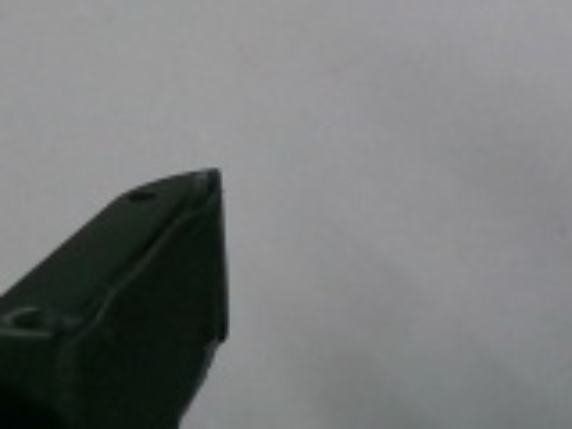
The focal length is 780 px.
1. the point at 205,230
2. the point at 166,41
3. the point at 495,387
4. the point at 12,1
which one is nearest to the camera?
the point at 205,230

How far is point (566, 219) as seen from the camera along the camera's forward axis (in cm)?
14.0

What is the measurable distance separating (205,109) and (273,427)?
0.245 ft

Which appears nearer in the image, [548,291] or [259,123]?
[548,291]

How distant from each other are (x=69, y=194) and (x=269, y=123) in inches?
1.73

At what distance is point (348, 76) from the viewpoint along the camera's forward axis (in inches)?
6.81

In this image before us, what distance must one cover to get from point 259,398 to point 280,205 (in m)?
0.039

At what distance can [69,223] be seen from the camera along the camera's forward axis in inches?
6.72

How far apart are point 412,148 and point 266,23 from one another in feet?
0.178

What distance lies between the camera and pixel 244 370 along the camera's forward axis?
0.143 meters

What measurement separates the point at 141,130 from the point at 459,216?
2.94 inches

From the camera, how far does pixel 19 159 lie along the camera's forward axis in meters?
0.185

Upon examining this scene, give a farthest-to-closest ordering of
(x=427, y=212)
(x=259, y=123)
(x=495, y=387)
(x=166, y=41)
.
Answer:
(x=166, y=41) > (x=259, y=123) > (x=427, y=212) > (x=495, y=387)

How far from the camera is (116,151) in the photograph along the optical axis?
0.585ft

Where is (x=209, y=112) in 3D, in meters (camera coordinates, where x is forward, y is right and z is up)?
(0.178, -0.016, 0.023)

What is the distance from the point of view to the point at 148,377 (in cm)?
7.9

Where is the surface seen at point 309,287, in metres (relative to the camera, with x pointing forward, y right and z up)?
(0.147, 0.005, -0.013)

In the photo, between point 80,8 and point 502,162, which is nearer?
point 502,162

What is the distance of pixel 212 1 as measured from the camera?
0.197 m

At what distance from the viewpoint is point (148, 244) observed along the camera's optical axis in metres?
0.080

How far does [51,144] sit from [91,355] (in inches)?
4.86

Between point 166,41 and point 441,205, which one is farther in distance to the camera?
point 166,41

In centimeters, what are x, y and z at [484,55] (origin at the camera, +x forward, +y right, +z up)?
(16.6, 4.4, 3.5)
